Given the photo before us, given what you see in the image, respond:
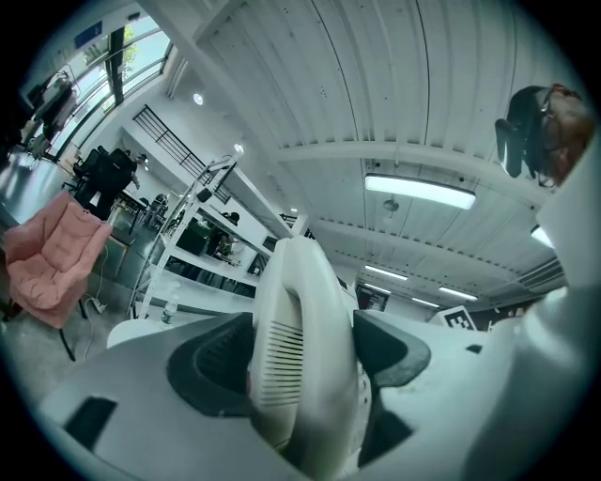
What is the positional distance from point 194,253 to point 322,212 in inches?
104.84

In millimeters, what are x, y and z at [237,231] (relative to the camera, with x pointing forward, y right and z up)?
(1280, -602, 76)

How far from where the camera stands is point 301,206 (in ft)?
9.400

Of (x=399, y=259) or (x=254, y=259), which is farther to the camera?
(x=254, y=259)

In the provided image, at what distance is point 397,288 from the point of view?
16.101 ft

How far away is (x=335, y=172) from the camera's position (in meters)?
2.006

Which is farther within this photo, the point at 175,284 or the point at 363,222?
the point at 363,222

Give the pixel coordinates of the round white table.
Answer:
(131, 331)

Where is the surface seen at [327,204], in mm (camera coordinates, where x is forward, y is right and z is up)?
(2837, 551, 726)

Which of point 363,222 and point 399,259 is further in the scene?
point 399,259

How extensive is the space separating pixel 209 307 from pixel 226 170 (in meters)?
1.276

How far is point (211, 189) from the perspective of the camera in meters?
0.965

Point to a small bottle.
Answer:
[169, 311]

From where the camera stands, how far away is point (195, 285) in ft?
4.692

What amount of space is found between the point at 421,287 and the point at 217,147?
1060.8 centimetres

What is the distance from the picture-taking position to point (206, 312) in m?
1.710

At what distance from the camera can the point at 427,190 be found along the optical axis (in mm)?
1073

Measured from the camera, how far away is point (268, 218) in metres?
1.929

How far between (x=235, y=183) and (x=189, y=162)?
6861mm

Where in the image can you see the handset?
(300, 338)
